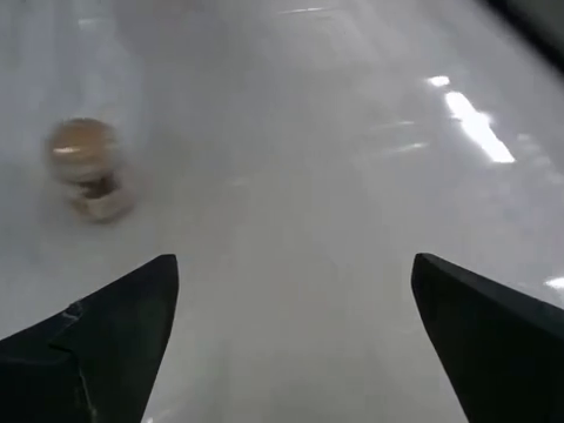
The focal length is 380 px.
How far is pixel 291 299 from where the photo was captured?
227 millimetres

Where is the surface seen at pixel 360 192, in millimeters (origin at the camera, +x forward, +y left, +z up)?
(276, -56, 14)

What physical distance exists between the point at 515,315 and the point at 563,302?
0.234 meters

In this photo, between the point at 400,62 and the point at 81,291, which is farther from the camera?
the point at 400,62

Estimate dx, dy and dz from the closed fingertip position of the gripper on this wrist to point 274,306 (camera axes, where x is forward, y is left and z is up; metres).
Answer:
(0.113, 0.011, -0.037)

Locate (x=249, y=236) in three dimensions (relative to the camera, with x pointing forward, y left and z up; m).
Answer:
(0.243, 0.021, -0.016)

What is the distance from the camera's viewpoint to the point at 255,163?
0.903ft

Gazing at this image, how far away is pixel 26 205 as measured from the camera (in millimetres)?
231

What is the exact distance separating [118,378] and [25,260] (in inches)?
7.23

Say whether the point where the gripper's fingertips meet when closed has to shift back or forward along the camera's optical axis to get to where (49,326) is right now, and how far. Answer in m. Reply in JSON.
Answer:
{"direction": "back", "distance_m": 0.045}

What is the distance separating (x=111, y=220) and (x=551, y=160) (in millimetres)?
347

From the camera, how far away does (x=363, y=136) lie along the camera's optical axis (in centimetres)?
30.6

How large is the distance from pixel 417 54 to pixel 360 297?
265mm

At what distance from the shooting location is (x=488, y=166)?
309 mm

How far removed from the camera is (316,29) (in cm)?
37.4

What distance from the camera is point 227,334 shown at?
0.689 feet

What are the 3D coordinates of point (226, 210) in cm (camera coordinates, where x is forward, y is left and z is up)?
(25.1, 3.7, 0.0)

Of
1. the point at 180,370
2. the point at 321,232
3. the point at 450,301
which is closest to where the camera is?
the point at 450,301

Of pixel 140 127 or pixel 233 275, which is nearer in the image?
pixel 233 275

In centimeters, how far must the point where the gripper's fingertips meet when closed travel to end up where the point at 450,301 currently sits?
3.8

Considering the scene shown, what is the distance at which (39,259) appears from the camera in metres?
0.214

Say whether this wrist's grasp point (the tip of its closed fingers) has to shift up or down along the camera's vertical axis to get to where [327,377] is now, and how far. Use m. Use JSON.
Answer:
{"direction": "down", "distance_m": 0.071}

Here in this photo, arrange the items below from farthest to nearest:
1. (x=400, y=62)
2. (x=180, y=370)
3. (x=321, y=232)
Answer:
(x=400, y=62), (x=321, y=232), (x=180, y=370)

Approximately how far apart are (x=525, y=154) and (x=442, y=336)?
0.292m

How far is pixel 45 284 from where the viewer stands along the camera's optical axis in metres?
0.208

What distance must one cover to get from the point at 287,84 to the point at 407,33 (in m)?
0.159
